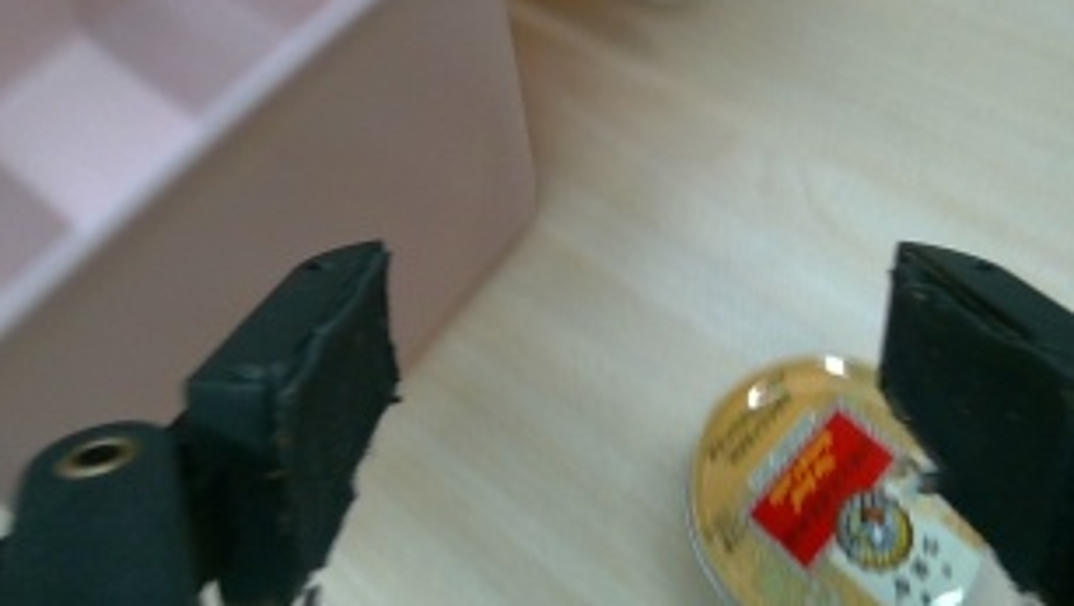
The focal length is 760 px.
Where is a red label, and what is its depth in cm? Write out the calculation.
Pixel: (841, 464)
Edge pixels: (778, 540), (865, 431)
Size in pixels = √((865 − 778)² + (540 − 431)²) = 139 px
Physical size ≈ 3.5 cm
Distance from the camera = focal length × physical size ÷ size in pixels = 760 × 3.5 ÷ 139 = 19.1 cm
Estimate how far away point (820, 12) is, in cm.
28.8
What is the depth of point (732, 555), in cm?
17.9
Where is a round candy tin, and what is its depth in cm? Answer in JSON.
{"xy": [841, 555], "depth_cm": 17.7}
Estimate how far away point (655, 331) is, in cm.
23.4
